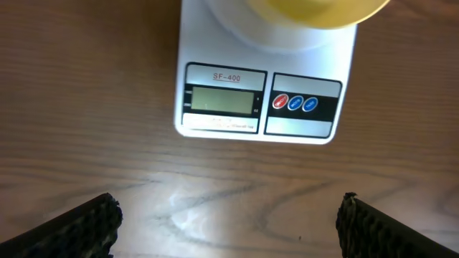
Operator: What's the lateral misalignment of the white scale near (259,85) relative to the jaws?
Options: right: 2.4 centimetres | left: 2.4 centimetres
Robot: right: 2.4 centimetres
Operator: Along the gripper's own up/down axis, how far is the white scale near (259,85) from the gripper's pointing line?
Robot: up: 1.8 centimetres
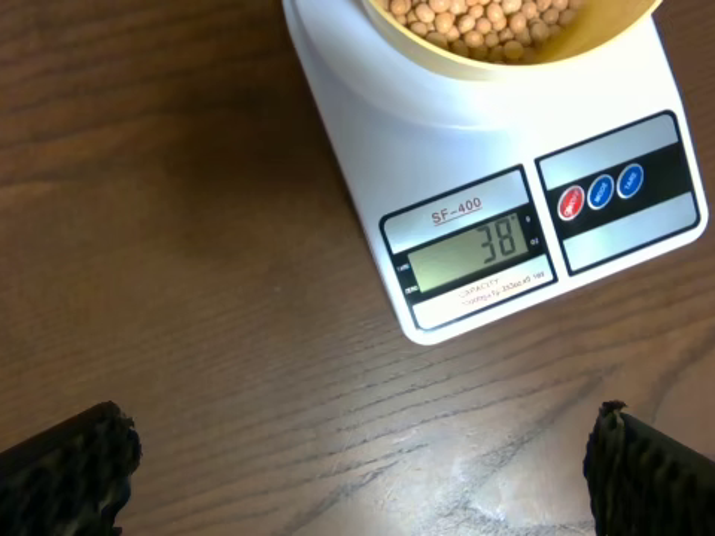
Operator: What's the lateral misalignment of the scale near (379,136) relative to the jaws?
Robot: right: 0.5 centimetres
Operator: Along the gripper's own up/down axis, how far is the scale from the gripper's pointing line?
Options: up: 3.3 centimetres | down: 3.3 centimetres
Robot: up: 3.3 centimetres
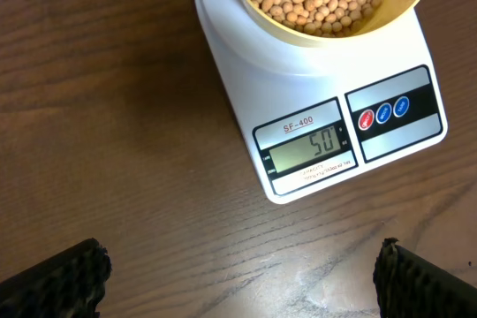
Operator: What's the lateral misalignment of the scale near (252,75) relative to the jaws?
Robot: right: 0.5 centimetres
Operator: Along the gripper's own up/down axis, how far is the scale from the gripper's pointing line?
Options: up: 3.6 centimetres | down: 3.6 centimetres
Robot: up: 3.6 centimetres
